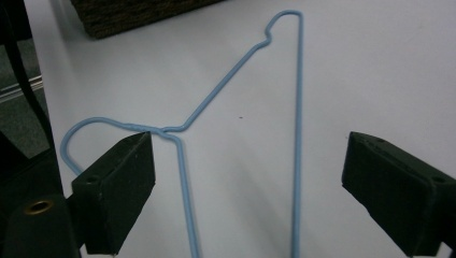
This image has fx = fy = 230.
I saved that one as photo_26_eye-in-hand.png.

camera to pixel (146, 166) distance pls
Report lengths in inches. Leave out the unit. 3.5
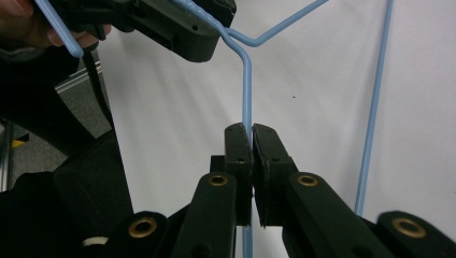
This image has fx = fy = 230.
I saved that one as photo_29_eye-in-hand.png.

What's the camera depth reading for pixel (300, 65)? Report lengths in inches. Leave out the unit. 8.1
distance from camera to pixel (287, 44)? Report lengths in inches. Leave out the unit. 8.7
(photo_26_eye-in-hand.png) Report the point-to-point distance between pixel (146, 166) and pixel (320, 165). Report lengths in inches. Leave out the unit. 5.5
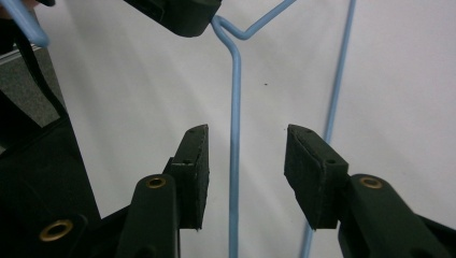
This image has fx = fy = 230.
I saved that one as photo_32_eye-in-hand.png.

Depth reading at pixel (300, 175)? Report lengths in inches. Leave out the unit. 3.5
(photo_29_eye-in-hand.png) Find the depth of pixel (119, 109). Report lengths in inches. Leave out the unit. 8.8
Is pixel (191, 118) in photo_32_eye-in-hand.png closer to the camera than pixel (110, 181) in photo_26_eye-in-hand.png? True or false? false
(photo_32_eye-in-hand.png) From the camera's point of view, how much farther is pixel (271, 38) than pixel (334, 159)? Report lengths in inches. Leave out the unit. 5.4
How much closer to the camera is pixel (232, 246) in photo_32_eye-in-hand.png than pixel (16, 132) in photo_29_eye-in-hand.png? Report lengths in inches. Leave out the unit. 40.6
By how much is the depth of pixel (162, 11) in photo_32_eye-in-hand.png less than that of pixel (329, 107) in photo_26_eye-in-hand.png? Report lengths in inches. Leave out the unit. 4.4
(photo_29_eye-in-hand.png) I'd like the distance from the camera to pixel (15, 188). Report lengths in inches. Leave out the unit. 11.2
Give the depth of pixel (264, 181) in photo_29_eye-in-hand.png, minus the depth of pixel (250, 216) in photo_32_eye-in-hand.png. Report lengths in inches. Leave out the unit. -3.1
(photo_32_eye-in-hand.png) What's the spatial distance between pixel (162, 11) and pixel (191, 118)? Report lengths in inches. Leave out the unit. 3.7
